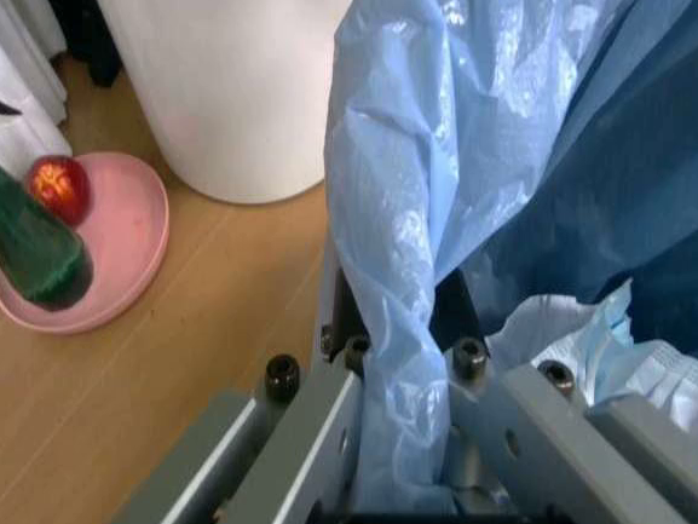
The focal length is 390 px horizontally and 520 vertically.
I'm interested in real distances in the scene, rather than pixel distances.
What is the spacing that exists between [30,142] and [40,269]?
14.3cm

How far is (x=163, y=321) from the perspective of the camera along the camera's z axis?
0.51 m

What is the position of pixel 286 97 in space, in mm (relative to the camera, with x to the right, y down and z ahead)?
(-74, -147, 466)

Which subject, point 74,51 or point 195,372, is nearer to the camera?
point 195,372

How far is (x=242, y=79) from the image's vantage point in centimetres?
43.6

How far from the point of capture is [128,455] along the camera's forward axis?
446 mm

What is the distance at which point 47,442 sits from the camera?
448mm

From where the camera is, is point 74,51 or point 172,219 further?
point 74,51

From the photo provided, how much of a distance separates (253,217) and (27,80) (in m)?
0.33

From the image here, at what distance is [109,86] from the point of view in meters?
0.67

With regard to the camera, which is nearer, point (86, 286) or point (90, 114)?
point (86, 286)

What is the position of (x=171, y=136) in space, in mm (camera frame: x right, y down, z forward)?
(-235, -125, 523)

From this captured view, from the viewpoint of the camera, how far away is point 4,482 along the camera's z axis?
1.415 feet

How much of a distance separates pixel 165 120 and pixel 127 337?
211mm

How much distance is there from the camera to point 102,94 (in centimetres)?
65.9

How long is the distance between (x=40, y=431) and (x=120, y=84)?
1.416ft

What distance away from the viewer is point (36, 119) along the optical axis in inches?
20.32
